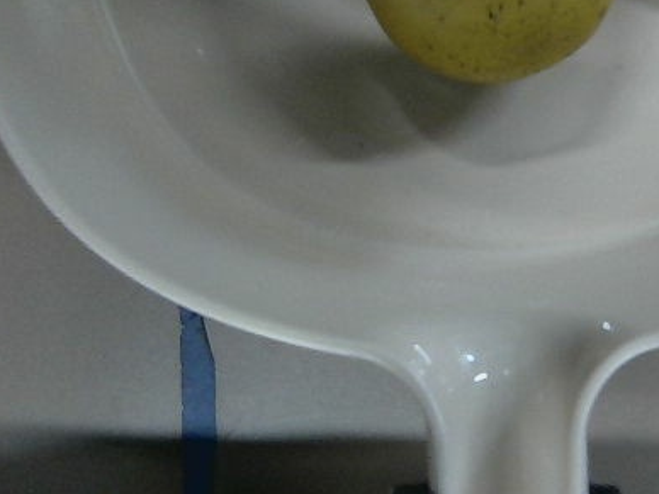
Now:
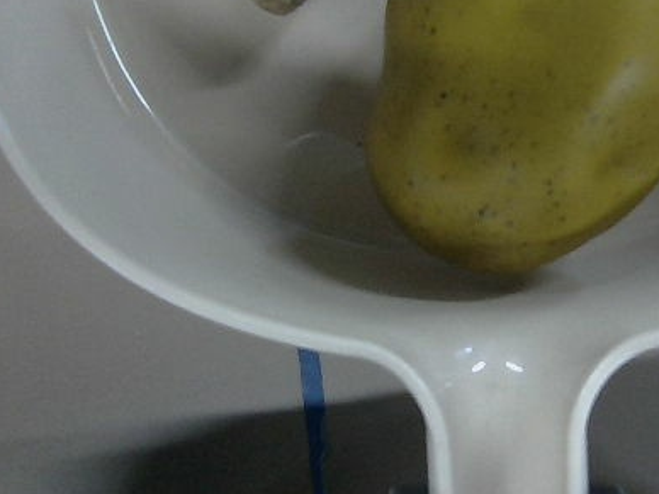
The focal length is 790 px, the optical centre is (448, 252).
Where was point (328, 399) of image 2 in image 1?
[222, 427]
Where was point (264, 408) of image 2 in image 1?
[120, 426]
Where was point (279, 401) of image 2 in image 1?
[151, 421]
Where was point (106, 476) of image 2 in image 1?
out of view
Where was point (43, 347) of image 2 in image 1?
out of view
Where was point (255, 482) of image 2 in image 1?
out of view
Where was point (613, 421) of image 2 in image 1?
out of view
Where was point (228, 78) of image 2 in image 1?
out of view
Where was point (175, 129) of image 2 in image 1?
out of view
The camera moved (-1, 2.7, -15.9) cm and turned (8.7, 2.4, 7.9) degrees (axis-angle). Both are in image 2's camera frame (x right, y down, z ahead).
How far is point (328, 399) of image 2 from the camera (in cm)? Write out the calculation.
In image 1: (222, 427)
Lens distortion: small
Corrected for the turn = (222, 427) rotated by (-8.7, -2.4, -7.9) degrees = (210, 596)
Shift in y = 596 - 399 = 197 px
Pixels from centre = 596 - 252 = 344 px
Depth = (focal length · move down - pixels from centre · move ahead) / shift = (790 · 2.7 - 344 · (-15.9)) / 197 = (2133 - (-5469.6)) / 197 = 7602.6 / 197 = 38.6 cm
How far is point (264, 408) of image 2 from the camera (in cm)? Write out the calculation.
In image 1: (120, 426)
Lens distortion: small
Corrected for the turn = (120, 426) rotated by (-8.7, -2.4, -7.9) degrees = (100, 611)
Shift in y = 611 - 408 = 203 px
Pixels from centre = 611 - 252 = 359 px
Depth = (focal length · move down - pixels from centre · move ahead) / shift = (790 · 2.7 - 359 · (-15.9)) / 203 = (2133 - (-5708.1)) / 203 = 7841.1 / 203 = 38.6 cm
